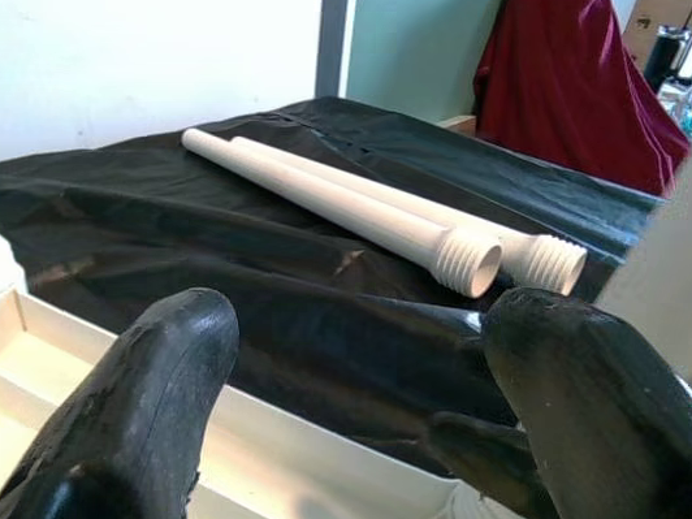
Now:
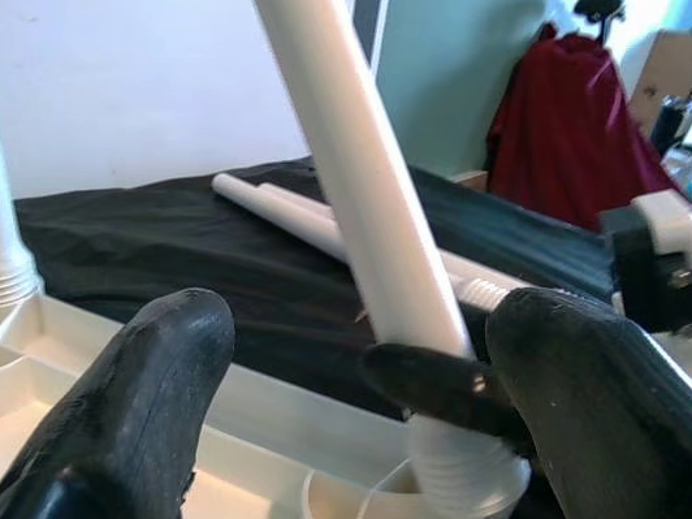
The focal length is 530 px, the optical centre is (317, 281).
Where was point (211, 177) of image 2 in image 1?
[180, 133]
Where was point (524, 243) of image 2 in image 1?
[514, 188]
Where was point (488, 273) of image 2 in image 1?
[475, 222]
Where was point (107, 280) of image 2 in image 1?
[72, 247]
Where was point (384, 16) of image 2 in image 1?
out of view
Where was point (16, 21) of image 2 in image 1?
out of view
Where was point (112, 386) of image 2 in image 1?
on the gripper
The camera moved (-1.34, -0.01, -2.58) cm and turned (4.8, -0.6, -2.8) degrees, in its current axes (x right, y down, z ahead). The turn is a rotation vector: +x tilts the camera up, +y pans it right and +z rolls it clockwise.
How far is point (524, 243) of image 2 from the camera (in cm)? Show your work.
Same point in image 1: (514, 188)
Lens distortion: small
With the camera's turn undone = (514, 188) rotated by (-4.8, 0.6, 2.8) degrees = (521, 243)
Disparity in x = 521 - 524 = -3 px, too small to triangulate
Depth by eye: about 66.5 cm
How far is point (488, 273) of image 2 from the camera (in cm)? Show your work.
Same point in image 1: (475, 222)
Lens distortion: small
With the camera's turn undone = (475, 222) rotated by (-4.8, 0.6, 2.8) degrees = (482, 274)
Disparity in x = 482 - 488 = -6 px, too small to triangulate
Depth by eye: about 46.8 cm
